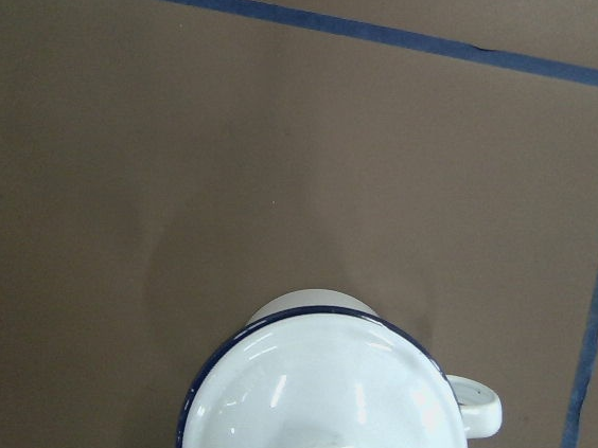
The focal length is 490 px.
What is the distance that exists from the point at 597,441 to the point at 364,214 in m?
0.187

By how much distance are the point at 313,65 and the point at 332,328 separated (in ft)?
0.549

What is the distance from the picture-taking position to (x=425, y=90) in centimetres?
28.0

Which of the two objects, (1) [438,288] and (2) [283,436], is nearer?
(2) [283,436]

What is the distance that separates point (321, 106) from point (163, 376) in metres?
0.180

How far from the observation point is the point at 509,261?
0.280 meters

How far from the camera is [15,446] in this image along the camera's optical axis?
0.286 meters

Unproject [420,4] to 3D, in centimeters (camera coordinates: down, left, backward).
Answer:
(-12.5, -6.9, -28.0)

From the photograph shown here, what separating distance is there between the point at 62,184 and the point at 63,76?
6.2cm

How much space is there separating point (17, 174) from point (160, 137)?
86 millimetres

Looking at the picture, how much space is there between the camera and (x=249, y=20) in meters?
0.282

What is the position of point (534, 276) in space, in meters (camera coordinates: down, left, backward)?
(0.030, -0.134, -0.280)

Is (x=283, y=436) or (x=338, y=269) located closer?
(x=283, y=436)

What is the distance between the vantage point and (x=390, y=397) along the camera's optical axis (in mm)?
172

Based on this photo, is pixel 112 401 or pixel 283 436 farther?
pixel 112 401

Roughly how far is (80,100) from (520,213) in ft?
0.854

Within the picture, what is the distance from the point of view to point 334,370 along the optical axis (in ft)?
0.562

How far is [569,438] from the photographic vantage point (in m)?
0.281

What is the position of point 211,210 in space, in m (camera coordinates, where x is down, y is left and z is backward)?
(-0.008, 0.050, -0.284)

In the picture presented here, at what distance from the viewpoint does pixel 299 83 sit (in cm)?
28.2

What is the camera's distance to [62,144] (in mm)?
285
